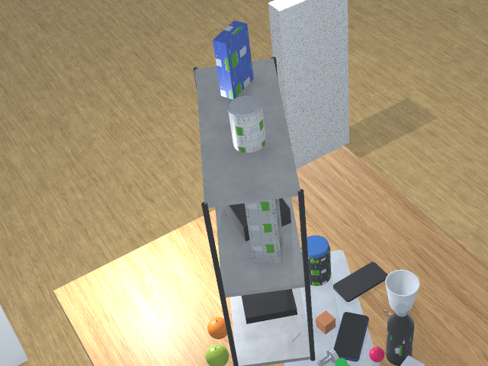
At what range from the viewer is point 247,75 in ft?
6.053

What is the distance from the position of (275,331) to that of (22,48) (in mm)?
3194

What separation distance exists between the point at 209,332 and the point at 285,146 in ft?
2.098

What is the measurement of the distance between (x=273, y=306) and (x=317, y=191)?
510mm

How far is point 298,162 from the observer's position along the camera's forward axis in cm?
353.4

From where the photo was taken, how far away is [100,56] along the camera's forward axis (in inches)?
175.41

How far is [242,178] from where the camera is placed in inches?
63.69

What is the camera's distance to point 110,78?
168.47 inches

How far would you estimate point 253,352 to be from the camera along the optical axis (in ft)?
6.593

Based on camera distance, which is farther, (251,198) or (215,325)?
(215,325)

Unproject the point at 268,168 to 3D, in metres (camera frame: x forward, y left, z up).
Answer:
(1.631, -0.052, 0.031)

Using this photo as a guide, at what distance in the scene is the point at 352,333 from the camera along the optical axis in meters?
2.027

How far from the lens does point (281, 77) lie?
126.09 inches

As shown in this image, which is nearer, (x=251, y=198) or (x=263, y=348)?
(x=251, y=198)

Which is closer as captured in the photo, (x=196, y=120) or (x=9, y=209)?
(x=9, y=209)

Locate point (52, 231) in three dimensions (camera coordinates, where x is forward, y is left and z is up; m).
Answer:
(3.422, 0.875, -0.221)

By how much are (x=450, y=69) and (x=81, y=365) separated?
2.444 m
